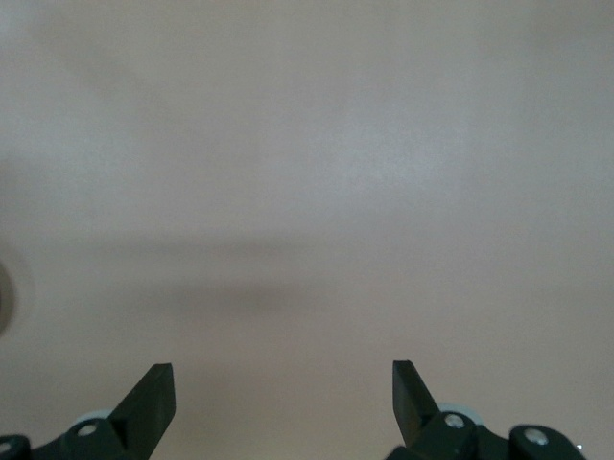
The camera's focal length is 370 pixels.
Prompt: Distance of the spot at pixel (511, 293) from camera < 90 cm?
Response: Yes.

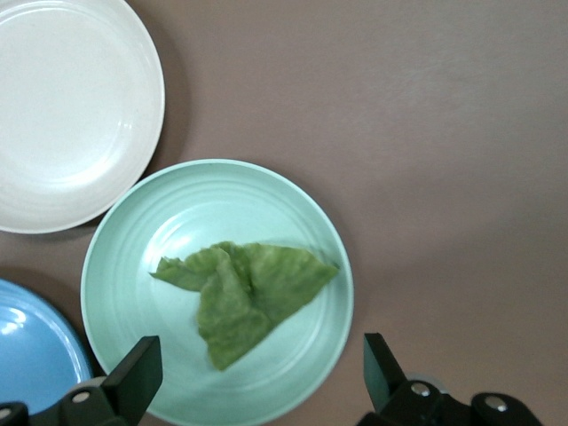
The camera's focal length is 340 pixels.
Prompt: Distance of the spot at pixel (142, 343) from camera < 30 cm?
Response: Yes.

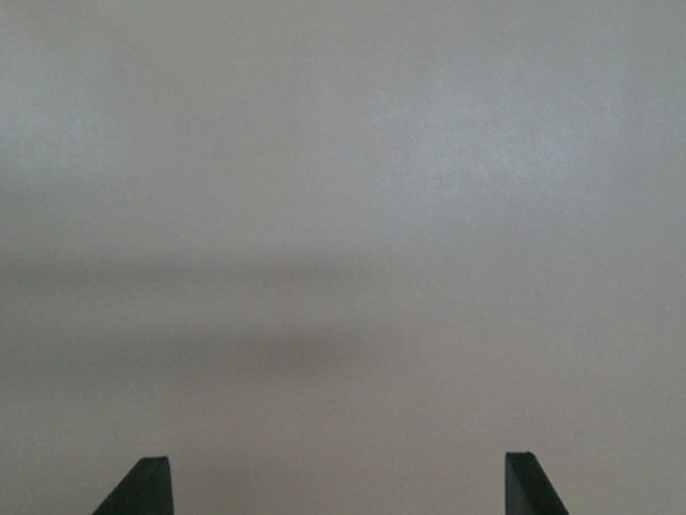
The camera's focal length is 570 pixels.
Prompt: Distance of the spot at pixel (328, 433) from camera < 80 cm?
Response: Yes.

